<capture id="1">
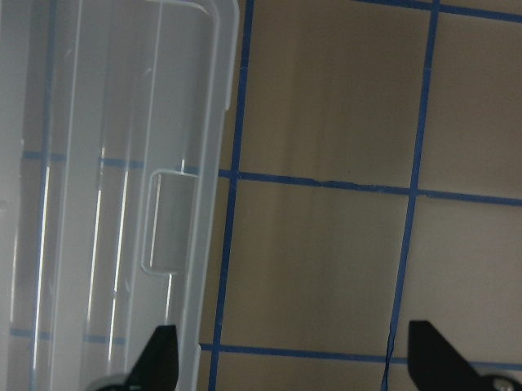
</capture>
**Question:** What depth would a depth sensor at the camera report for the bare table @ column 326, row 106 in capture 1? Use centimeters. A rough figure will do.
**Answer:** 49

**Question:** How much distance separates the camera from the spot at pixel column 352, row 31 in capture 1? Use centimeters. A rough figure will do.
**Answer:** 48

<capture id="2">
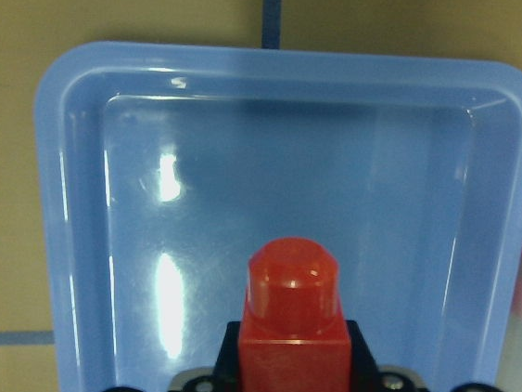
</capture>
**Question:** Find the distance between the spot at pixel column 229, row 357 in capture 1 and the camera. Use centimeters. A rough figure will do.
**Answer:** 52

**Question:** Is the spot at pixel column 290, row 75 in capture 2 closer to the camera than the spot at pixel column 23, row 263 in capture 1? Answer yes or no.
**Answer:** Yes

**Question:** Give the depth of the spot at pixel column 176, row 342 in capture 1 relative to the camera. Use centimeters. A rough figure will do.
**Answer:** 14

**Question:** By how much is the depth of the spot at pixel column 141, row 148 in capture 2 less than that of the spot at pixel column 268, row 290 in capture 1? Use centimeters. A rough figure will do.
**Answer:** 26

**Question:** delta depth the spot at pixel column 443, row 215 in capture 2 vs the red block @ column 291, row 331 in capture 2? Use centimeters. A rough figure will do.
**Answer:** 15

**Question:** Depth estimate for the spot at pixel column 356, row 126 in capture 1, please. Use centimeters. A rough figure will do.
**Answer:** 49

